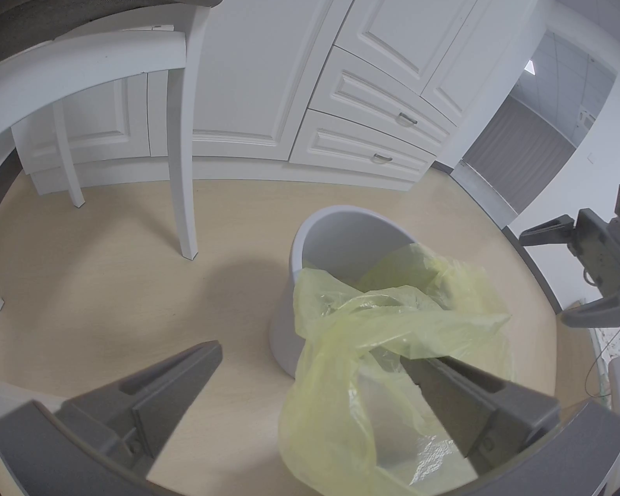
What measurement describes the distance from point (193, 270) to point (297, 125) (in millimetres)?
469

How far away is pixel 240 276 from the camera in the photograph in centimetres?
41.0

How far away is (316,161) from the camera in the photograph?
662 mm

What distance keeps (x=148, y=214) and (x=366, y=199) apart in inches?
30.04

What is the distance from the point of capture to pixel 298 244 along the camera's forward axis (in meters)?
0.20

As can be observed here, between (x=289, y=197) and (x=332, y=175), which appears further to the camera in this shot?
(x=332, y=175)

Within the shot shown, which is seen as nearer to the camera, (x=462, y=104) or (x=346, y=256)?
(x=346, y=256)

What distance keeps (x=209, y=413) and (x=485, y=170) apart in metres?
7.43

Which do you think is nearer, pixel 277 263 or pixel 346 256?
pixel 346 256

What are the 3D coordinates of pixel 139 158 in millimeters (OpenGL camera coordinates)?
(-443, 232, -403)

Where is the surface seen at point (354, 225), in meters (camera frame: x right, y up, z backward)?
(0.066, 0.033, -0.292)

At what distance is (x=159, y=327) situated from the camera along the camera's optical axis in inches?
11.28

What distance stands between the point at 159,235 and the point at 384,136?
30.87 inches

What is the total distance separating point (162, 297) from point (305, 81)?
1.929ft

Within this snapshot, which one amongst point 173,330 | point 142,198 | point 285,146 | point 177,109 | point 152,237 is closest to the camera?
point 177,109

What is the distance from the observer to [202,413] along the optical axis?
0.23 metres

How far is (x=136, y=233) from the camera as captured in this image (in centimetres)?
36.8

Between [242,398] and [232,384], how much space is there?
0.03 metres

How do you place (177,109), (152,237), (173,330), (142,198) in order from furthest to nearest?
(142,198)
(152,237)
(173,330)
(177,109)

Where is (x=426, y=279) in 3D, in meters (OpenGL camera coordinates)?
(0.169, -0.045, -0.267)

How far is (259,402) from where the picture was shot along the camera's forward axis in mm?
276

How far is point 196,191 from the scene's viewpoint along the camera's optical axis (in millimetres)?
514

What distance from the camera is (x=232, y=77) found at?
356 millimetres
